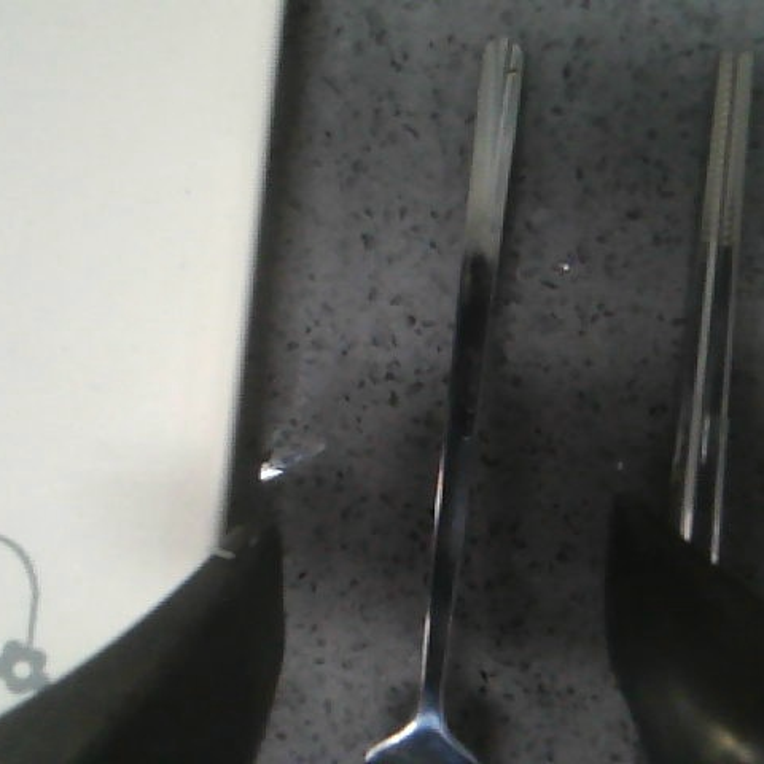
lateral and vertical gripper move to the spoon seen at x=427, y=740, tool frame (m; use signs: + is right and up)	-0.005, -0.060
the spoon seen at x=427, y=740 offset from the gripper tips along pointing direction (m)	0.028
